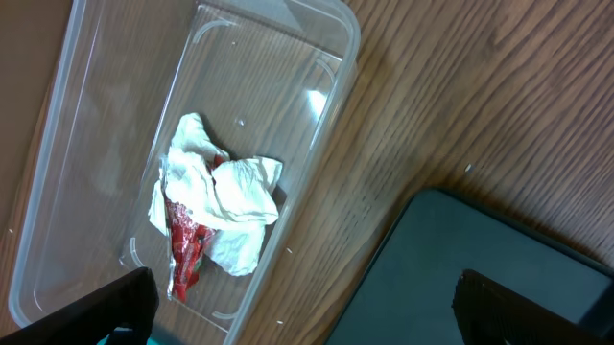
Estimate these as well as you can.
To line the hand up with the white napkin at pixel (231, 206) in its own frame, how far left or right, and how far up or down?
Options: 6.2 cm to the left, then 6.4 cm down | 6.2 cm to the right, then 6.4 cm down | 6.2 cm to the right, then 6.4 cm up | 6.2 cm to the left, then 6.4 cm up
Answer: 6.2 cm to the left, then 6.4 cm down
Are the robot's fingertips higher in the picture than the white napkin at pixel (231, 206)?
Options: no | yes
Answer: no
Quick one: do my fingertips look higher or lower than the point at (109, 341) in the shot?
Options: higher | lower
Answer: higher
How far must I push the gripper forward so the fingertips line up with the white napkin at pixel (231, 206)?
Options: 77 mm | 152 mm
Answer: 152 mm
